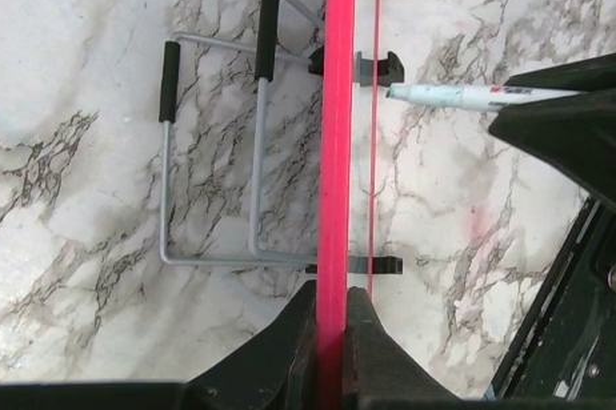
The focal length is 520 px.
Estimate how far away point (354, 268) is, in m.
0.401
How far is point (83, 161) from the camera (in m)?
0.320
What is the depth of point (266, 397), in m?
0.073
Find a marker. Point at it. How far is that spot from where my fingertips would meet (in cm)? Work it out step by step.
Where the fingertips would meet: pixel (330, 301), depth: about 14.9 cm
Marker: pixel (472, 96), depth: about 19.9 cm
Forward = object depth - fingertip depth = 19.9 - 14.9 = 5.0 cm
Right of the fingertips: about 5.2 cm
Down from the fingertips: about -7.2 cm
Distance = sqrt(forward^2 + right^2 + down^2) = sqrt(5.0^2 + 5.2^2 + (-7.2)^2) = 10.2 cm
